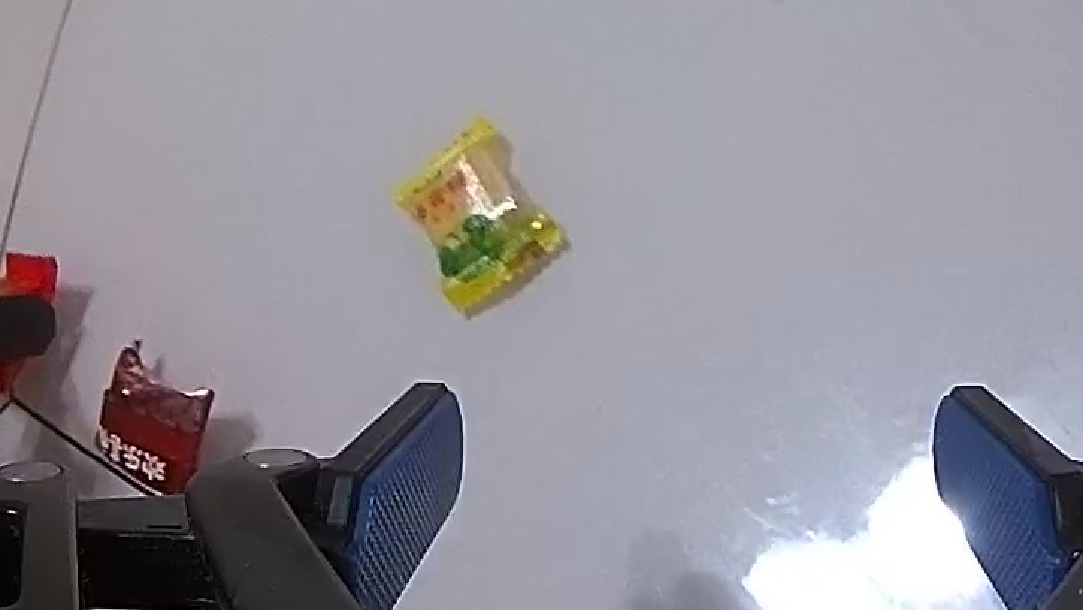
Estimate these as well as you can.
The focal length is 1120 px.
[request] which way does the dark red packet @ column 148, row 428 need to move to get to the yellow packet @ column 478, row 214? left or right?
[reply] right
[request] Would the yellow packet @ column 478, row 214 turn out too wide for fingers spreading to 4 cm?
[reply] no
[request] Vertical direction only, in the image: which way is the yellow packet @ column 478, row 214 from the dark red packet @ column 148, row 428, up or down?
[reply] up
